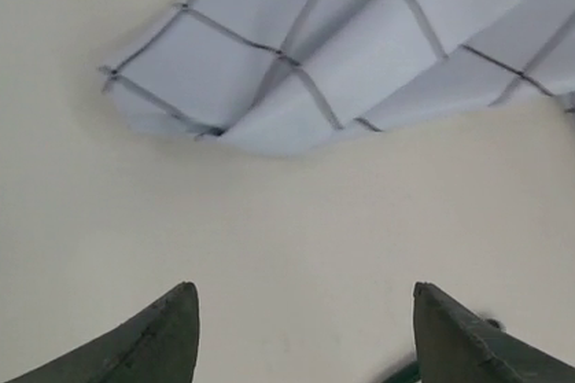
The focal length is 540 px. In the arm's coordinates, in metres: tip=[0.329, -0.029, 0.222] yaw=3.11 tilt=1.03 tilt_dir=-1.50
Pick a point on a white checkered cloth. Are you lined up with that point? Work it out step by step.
White checkered cloth: at (341, 19)
Going straight down, the gripper lands at: (359, 302)
Error right in the image ≈ -0.008 m
Error up in the image ≈ 0.198 m
Image right, in the arm's axes = (cos(yaw), sin(yaw)) = (cos(3.11), sin(3.11)) = (-1.000, 0.032)
Image up, in the arm's axes = (-sin(yaw), cos(yaw)) = (-0.032, -1.000)
Move = error right × image right + error up × image up = -0.008 × (-1.000, 0.032) + 0.198 × (-0.032, -1.000) = (0.002, -0.198) m
Goal = tip + move = (0.329, -0.029) + (0.002, -0.198) = (0.331, -0.227) m
Length of the move = √(0.002² + (-0.198)²) = 0.198 m
Lined up (within 0.02 m)? 0.198 ≥ 0.02, so no
